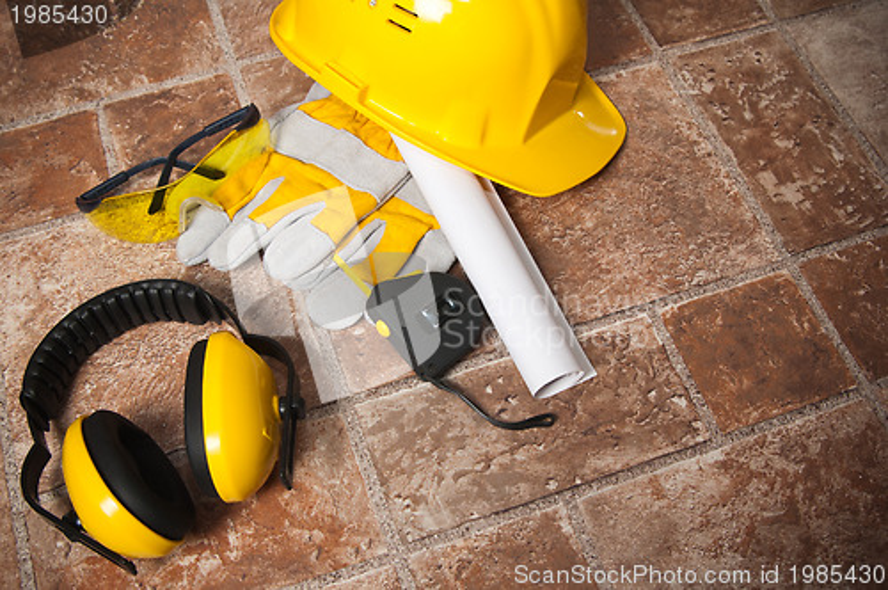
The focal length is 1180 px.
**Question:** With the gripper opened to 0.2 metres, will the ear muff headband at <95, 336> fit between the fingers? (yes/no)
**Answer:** Yes.

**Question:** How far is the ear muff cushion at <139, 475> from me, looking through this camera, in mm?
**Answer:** About 688 millimetres.

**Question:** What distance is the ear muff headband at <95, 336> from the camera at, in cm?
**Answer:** About 77.2 centimetres.

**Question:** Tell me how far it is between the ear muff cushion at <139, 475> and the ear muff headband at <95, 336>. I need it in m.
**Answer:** About 0.126 metres.

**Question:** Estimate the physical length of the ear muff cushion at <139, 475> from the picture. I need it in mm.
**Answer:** About 89 millimetres.

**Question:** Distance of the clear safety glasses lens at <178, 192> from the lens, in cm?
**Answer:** About 79.8 centimetres.

